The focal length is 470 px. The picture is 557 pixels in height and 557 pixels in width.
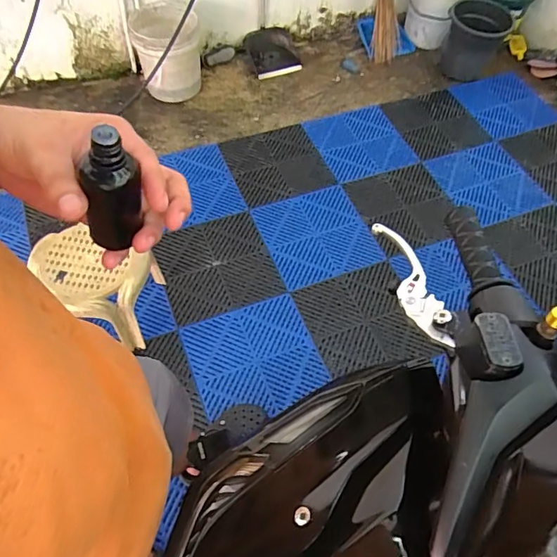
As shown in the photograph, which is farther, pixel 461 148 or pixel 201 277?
pixel 461 148

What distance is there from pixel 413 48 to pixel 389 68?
0.828 feet

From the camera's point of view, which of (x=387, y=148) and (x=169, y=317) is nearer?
(x=169, y=317)

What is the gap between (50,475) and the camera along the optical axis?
304 millimetres

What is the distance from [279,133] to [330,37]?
71.4 centimetres

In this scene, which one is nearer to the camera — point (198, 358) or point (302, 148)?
point (198, 358)

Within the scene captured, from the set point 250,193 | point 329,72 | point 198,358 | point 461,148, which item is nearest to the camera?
point 198,358

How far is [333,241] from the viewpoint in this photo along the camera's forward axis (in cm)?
176.4

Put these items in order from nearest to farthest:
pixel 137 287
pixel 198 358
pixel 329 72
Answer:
pixel 137 287
pixel 198 358
pixel 329 72

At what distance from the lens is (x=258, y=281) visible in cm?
164.2

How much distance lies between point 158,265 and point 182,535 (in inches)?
42.99

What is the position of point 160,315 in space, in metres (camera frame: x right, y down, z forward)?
(-0.385, 0.121, 1.529)

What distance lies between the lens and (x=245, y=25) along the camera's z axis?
2.022m

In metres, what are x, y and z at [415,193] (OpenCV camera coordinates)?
(0.561, -0.351, 1.920)

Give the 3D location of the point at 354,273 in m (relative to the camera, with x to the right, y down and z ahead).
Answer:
(0.276, -0.017, 1.690)

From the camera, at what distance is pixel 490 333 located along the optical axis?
1.311ft

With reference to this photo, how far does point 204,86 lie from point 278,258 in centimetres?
92.0

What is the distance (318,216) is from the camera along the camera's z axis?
1.792 m

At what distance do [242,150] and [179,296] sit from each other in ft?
2.321

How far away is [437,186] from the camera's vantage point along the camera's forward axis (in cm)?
193.5

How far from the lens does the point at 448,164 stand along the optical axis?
6.465 ft

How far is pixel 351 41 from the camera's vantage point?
2307 millimetres

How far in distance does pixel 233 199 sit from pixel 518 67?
1638 mm
